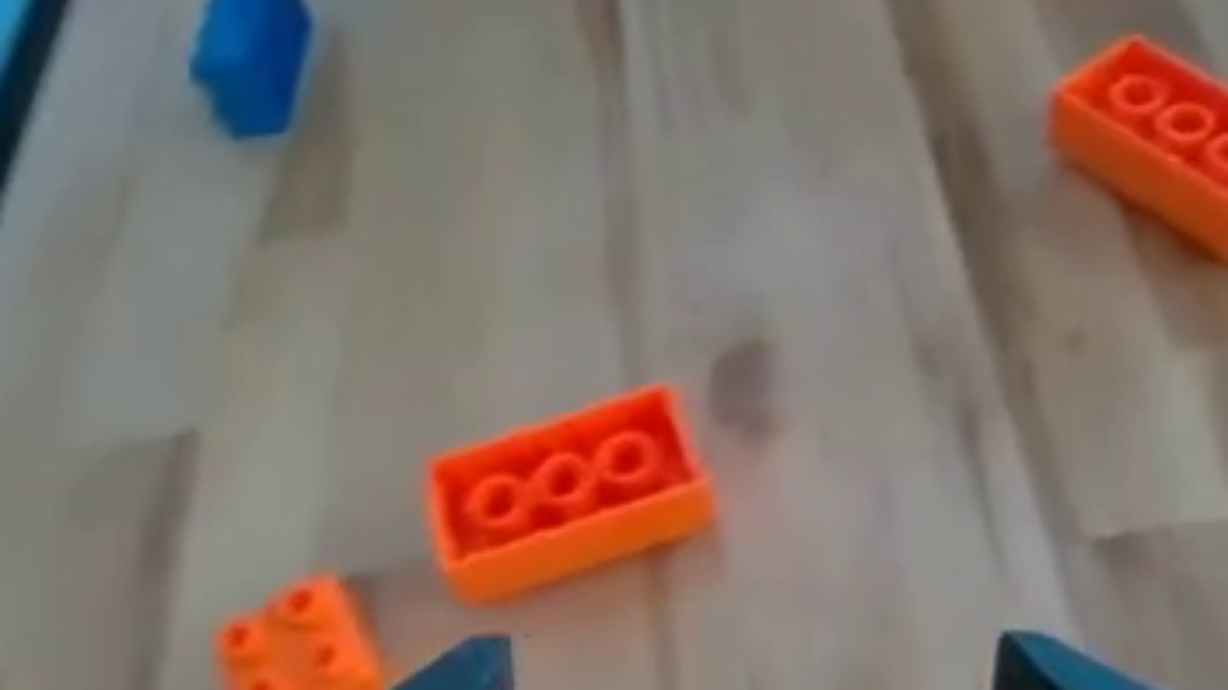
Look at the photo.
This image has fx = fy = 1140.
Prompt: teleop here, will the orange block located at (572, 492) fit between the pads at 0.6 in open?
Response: No.

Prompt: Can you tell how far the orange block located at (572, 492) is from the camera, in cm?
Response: 27.0 cm.

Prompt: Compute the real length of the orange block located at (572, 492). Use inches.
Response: 2.5 in.

